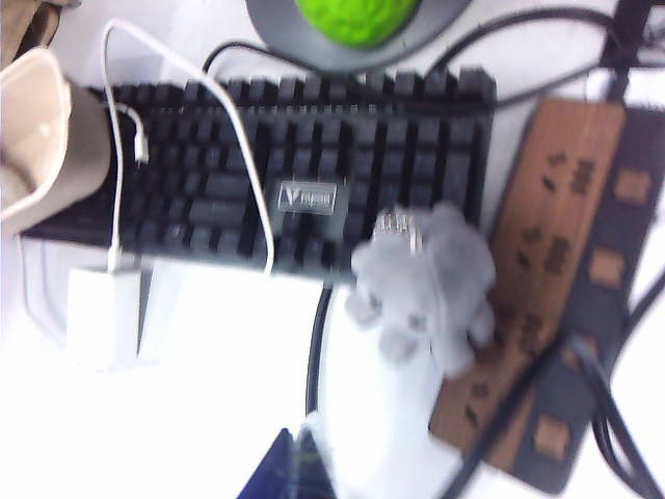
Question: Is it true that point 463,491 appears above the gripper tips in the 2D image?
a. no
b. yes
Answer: a

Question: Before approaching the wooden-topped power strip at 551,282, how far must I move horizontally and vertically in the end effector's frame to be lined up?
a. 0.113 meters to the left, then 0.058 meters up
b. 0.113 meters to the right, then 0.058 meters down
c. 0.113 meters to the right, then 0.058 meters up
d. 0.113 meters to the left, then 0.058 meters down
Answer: b

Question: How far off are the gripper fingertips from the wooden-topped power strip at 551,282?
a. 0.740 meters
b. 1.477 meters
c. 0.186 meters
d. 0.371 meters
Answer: c

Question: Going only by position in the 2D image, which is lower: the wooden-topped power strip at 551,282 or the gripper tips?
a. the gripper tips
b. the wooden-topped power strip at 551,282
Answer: a

